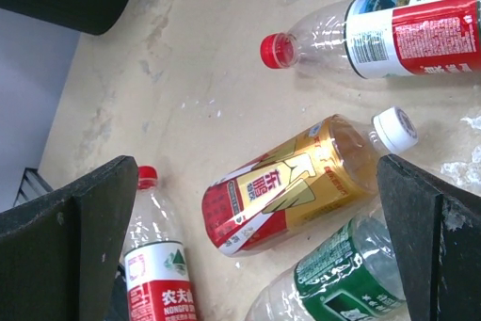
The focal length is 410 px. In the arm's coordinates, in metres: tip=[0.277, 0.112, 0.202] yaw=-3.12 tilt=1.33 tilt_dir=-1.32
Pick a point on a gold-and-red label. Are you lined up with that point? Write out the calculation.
Gold-and-red label: pixel (296, 184)
Where the gripper would land if lowered straight down: (447, 208)
Offset right in the picture ≈ -0.079 m
Offset up in the picture ≈ 0.019 m
Picture right, in the arm's axes = (cos(yaw), sin(yaw)) = (cos(-3.12), sin(-3.12)) = (-1.000, -0.022)
Picture up, in the arm's axes = (-sin(yaw), cos(yaw)) = (0.022, -1.000)
Move = offset right · picture right + offset up · picture up = -0.079 · (-1.000, -0.022) + 0.019 · (0.022, -1.000) = (0.079, -0.017) m
Goal = tip + move = (0.277, 0.112) + (0.079, -0.017) = (0.356, 0.095) m
Length of the move = √(0.079² + (-0.017)²) = 0.081 m
Lined up (within 0.02 m)? 0.081 ≥ 0.02, so no
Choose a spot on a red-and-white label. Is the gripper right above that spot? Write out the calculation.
Red-and-white label: pixel (419, 24)
Where the gripper would land if lowered straight down: (447, 208)
Offset right in the picture ≈ 0.024 m (measured in the arm's xy plane; from this camera angle, the point appears left of the landing spot)
Offset up in the picture ≈ 0.107 m
Picture right, in the arm's axes = (cos(yaw), sin(yaw)) = (cos(-3.12), sin(-3.12)) = (-1.000, -0.022)
Picture up, in the arm's axes = (-sin(yaw), cos(yaw)) = (0.022, -1.000)
Move = offset right · picture right + offset up · picture up = 0.024 · (-1.000, -0.022) + 0.107 · (0.022, -1.000) = (-0.022, -0.108) m
Goal = tip + move = (0.277, 0.112) + (-0.022, -0.108) = (0.255, 0.004) m
Length of the move = √((-0.022)² + (-0.108)²) = 0.110 m
Lined up (within 0.02 m)? 0.110 ≥ 0.02, so no
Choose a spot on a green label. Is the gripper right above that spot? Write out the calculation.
Green label: pixel (334, 283)
Where the gripper would land if lowered straight down: (447, 208)
Offset right in the picture ≈ -0.054 m
Offset up in the picture ≈ -0.047 m
Picture right, in the arm's axes = (cos(yaw), sin(yaw)) = (cos(-3.12), sin(-3.12)) = (-1.000, -0.022)
Picture up, in the arm's axes = (-sin(yaw), cos(yaw)) = (0.022, -1.000)
Move = offset right · picture right + offset up · picture up = -0.054 · (-1.000, -0.022) + (-0.047) · (0.022, -1.000) = (0.053, 0.048) m
Goal = tip + move = (0.277, 0.112) + (0.053, 0.048) = (0.330, 0.160) m
Length of the move = √(0.053² + 0.048²) = 0.072 m
Lined up (within 0.02 m)? 0.072 ≥ 0.02, so no
